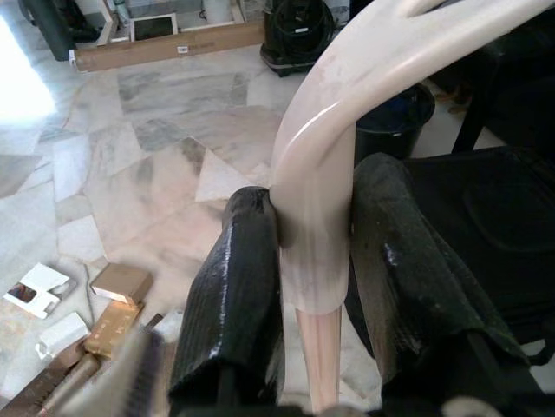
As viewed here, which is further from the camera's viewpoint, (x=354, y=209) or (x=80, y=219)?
(x=80, y=219)

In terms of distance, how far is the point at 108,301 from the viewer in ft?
2.899

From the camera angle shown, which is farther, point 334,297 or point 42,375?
point 42,375

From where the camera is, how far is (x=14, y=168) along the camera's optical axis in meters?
1.283

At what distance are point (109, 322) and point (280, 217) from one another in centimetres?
88.8

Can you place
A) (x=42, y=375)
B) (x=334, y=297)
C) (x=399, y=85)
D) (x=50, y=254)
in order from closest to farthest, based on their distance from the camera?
(x=399, y=85) → (x=334, y=297) → (x=42, y=375) → (x=50, y=254)

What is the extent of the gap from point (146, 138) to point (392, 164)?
1.380 m

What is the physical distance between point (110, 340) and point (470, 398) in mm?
875

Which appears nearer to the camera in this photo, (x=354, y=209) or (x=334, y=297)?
(x=354, y=209)

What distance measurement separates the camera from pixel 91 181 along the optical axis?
3.945 ft

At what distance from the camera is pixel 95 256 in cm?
98.7

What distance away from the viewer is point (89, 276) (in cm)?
94.5

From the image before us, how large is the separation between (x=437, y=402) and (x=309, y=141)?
76 mm

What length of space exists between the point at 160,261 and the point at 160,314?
6.13 inches

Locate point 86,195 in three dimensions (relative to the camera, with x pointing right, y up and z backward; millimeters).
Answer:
(-630, 34, -1158)

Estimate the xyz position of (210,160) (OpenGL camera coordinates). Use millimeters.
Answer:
(-234, 156, -1226)

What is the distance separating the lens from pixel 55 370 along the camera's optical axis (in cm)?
74.8

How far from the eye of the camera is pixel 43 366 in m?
0.794

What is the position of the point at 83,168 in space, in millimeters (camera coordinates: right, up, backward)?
(-690, 132, -1252)

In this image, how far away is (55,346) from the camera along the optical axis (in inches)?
31.44

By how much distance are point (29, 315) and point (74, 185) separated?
0.468 m

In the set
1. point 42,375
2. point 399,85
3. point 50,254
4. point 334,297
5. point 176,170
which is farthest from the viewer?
point 176,170

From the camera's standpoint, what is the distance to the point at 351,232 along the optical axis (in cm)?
9.2
